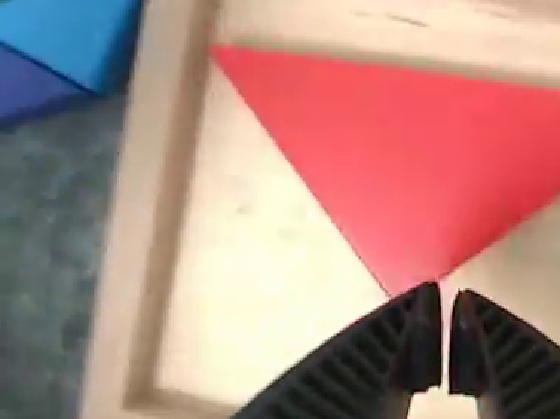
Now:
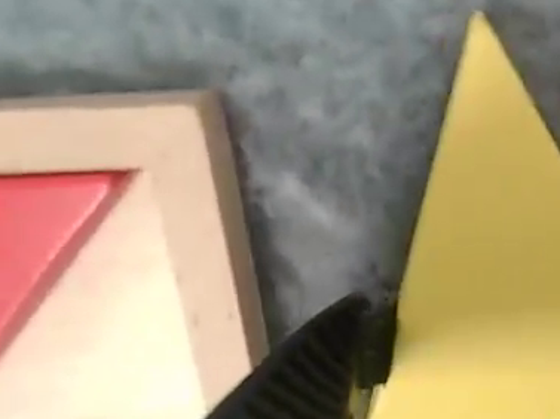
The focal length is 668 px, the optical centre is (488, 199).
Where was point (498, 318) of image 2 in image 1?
out of view
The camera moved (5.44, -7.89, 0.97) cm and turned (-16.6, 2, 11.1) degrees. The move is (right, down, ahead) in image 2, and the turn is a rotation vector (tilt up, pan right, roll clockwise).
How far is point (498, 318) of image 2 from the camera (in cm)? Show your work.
In image 1: out of view, so can't triangulate
Depth ≈ 10.8 cm
